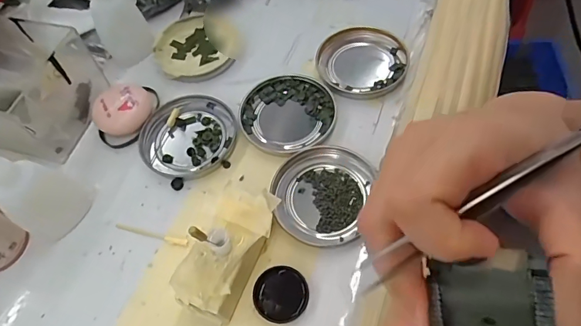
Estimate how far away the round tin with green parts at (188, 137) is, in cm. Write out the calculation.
Endpoints: (139, 137), (236, 137)
True size ≈ 8.1 cm
Size in pixels = 236 − 139 = 97 px
Focal length ≈ 410 px
Depth = focal length × true size / size in pixels = 410 × 8.1 / 97 = 34.2 cm
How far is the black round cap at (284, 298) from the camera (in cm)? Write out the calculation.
Endpoints: (280, 265), (280, 324)
True size ≈ 3.9 cm
Size in pixels = 324 − 265 = 59 px
Depth = focal length × true size / size in pixels = 410 × 3.9 / 59 = 27.1 cm
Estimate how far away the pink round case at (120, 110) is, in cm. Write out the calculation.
Endpoints: (91, 107), (156, 107)
True size ≈ 5.5 cm
Size in pixels = 156 − 91 = 65 px
Depth = focal length × true size / size in pixels = 410 × 5.5 / 65 = 34.7 cm
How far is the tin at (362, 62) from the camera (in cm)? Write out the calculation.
Endpoints: (314, 62), (409, 62)
True size ≈ 8.4 cm
Size in pixels = 409 − 314 = 95 px
Depth = focal length × true size / size in pixels = 410 × 8.4 / 95 = 36.3 cm
